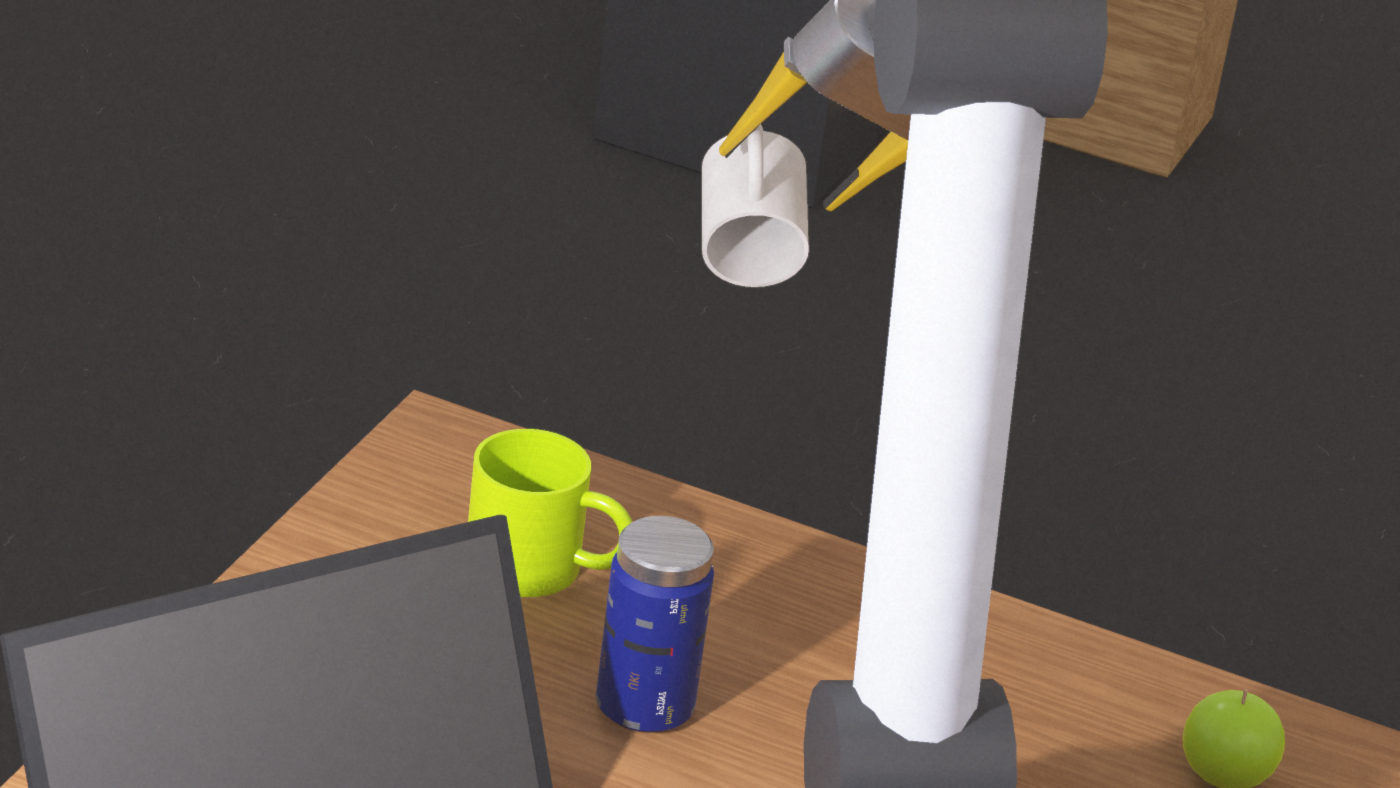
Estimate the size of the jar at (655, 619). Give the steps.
True size ≈ 13.3 cm
Opposite edges: (639, 731), (670, 517)
Apparent size = √((670 - 639)² + (731 - 517)²) = 216 px
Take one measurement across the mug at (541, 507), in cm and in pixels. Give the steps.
True size ≈ 10.0 cm
Opposite edges: (492, 436), (581, 565)
Apparent size = √((581 - 492)² + (565 - 436)²) = 157 px
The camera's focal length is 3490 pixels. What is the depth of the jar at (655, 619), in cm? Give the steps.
Distance from the camera = focal length × true size / apparent size = 3490 × 13.3 / 216 = 214.9 cm
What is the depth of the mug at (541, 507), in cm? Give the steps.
Distance from the camera = focal length × true size / apparent size = 3490 × 10.0 / 157 = 222.3 cm
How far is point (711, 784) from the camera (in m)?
2.086
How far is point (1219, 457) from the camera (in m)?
3.793
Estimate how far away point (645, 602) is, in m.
2.063
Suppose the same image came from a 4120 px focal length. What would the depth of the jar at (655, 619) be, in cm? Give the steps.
Distance from the camera = focal length × true size / apparent size = 4120 × 13.3 / 216 = 253.7 cm
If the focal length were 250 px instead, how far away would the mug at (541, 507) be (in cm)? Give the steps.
Distance from the camera = focal length × true size / apparent size = 250 × 10.0 / 157 = 15.9 cm
